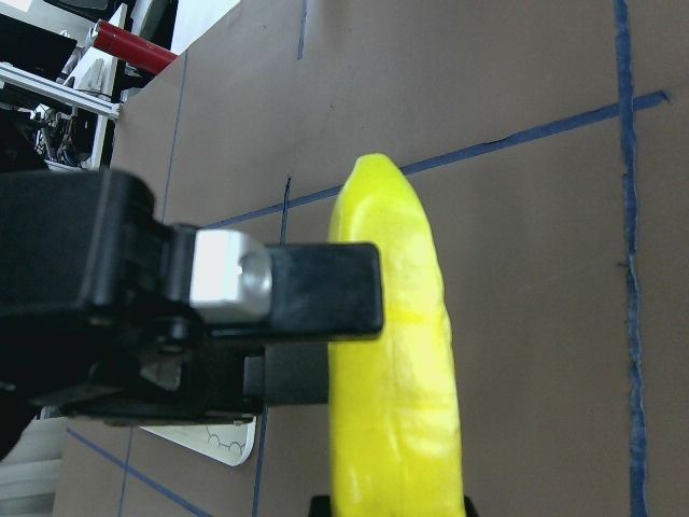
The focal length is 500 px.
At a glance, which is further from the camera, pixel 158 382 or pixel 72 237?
pixel 158 382

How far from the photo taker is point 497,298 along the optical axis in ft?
1.272

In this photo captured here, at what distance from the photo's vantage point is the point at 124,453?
869 mm

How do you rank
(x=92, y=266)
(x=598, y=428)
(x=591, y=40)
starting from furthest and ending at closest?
(x=591, y=40) > (x=598, y=428) > (x=92, y=266)

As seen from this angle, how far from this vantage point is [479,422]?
1.243 feet

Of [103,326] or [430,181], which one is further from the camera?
[430,181]

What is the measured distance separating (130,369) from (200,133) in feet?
2.679

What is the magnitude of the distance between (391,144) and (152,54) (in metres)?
0.903

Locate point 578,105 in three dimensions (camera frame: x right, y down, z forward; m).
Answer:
(0.172, -0.112, 0.367)

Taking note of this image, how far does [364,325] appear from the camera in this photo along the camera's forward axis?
0.399 feet

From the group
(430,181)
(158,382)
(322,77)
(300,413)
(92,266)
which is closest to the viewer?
(92,266)

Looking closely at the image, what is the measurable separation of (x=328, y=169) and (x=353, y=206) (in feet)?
1.442

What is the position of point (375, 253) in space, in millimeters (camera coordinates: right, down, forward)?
(8, -1, 129)

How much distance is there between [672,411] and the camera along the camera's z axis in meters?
0.290

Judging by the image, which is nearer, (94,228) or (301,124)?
(94,228)

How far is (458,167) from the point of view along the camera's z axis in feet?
1.444

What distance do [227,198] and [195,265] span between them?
660mm

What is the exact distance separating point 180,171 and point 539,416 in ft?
2.516

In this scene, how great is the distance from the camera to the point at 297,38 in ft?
2.255

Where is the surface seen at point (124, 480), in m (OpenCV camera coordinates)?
(-0.377, 0.382, 0.847)

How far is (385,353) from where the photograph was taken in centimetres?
13.3

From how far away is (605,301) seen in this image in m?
0.328

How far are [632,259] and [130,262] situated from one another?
1.028ft
